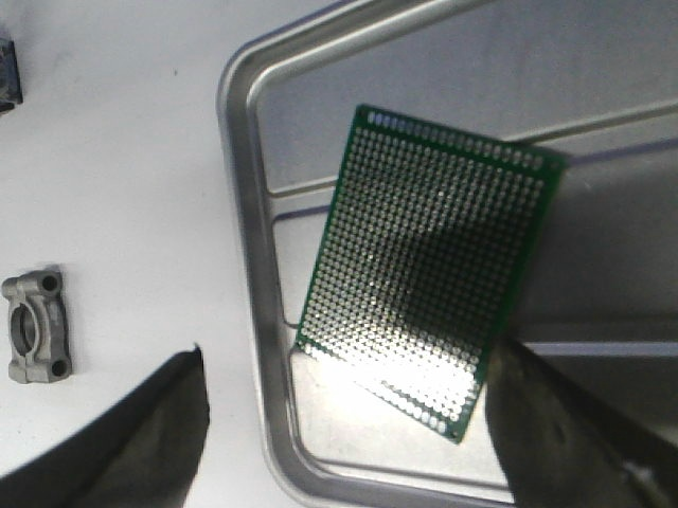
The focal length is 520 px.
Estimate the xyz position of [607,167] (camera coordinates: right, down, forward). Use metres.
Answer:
(0.060, -0.017, 0.117)

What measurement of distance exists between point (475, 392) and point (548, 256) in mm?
40

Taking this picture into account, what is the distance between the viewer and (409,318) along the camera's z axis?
0.15 m

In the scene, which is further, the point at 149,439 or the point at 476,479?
the point at 476,479

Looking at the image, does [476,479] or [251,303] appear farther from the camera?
[251,303]

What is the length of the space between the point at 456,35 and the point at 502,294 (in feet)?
0.22

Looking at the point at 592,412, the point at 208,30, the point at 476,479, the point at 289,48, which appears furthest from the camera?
the point at 208,30

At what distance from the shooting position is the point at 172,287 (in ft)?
0.68

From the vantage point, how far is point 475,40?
0.432 feet

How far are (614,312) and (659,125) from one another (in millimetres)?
42

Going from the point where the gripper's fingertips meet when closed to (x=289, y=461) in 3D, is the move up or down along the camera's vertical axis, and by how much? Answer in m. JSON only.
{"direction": "down", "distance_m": 0.040}

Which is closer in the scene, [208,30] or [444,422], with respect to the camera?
[444,422]

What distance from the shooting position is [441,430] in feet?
0.47

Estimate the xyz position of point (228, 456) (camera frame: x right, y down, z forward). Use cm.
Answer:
(-4.0, 8.1, 19.7)

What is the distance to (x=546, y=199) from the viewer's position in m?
0.12

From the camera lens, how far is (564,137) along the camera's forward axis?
0.399 feet

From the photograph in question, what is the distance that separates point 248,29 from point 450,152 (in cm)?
8.7

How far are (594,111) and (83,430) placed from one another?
0.392 ft

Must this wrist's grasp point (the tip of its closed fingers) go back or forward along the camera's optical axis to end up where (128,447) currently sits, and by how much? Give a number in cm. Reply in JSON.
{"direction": "back", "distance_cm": 3.8}

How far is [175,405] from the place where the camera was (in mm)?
97

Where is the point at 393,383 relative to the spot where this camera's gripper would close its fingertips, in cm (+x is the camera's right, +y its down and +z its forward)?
(1.4, 0.9, 3.4)

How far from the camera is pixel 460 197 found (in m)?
0.14

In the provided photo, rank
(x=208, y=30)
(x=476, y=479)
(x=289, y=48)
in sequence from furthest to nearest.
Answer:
(x=208, y=30)
(x=289, y=48)
(x=476, y=479)

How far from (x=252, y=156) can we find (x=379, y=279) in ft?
0.20

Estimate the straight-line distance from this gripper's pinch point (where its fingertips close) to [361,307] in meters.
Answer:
0.04

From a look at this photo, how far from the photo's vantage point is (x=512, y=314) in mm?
131

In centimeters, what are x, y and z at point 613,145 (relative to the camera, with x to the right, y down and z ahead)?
(6.1, -2.1, 11.6)
